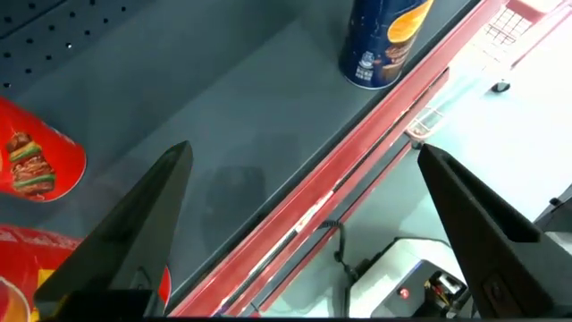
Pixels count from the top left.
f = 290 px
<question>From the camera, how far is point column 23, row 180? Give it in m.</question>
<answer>It's 0.231 meters away.</answer>
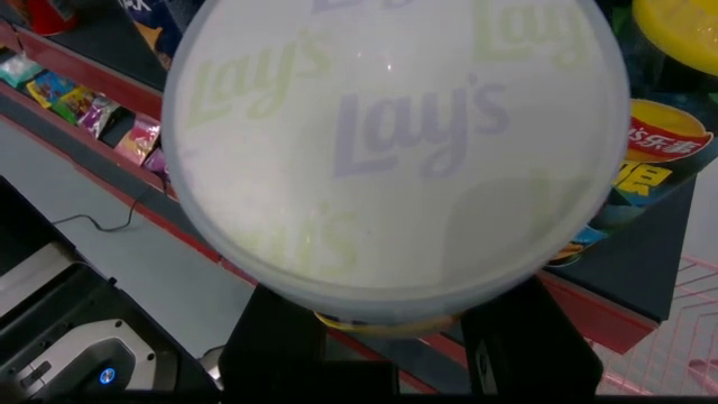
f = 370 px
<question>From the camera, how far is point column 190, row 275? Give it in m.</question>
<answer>It's 1.290 meters away.</answer>
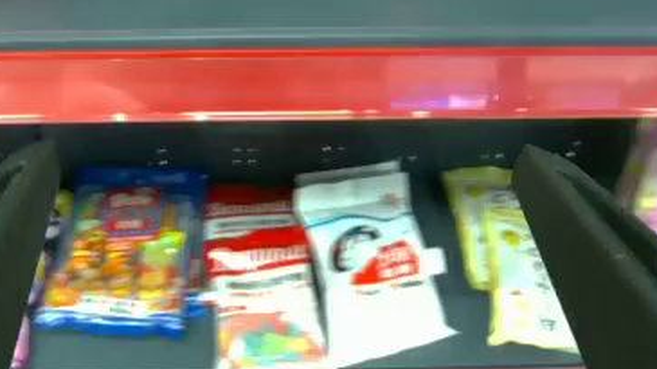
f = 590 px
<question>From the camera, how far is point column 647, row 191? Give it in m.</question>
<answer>It's 0.648 meters away.</answer>
